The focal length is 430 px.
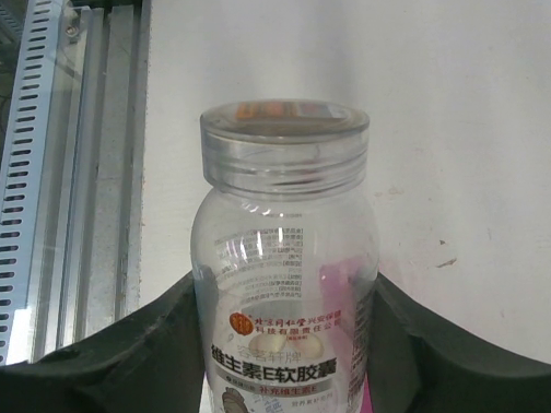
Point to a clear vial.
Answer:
(284, 288)

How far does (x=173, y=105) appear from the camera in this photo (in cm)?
37.7

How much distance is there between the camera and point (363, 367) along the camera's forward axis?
0.120 metres

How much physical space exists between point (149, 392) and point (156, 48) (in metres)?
0.376

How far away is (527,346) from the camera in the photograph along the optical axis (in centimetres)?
28.2

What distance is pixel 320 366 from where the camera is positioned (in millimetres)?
105

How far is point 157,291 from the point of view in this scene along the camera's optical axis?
321 mm

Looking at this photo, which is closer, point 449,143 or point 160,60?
point 449,143

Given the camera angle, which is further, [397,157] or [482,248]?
[397,157]

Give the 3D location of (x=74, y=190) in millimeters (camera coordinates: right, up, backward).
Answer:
(-167, 13, -360)

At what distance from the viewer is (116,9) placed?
16.85 inches

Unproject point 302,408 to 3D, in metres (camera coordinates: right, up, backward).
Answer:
(0.007, -0.053, -0.109)

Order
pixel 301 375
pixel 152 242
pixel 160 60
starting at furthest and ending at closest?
1. pixel 160 60
2. pixel 152 242
3. pixel 301 375

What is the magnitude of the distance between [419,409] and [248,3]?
40.8cm

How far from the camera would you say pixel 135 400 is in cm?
7.3

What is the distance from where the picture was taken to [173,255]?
32.9cm

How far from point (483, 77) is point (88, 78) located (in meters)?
0.353

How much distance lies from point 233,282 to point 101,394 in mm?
41
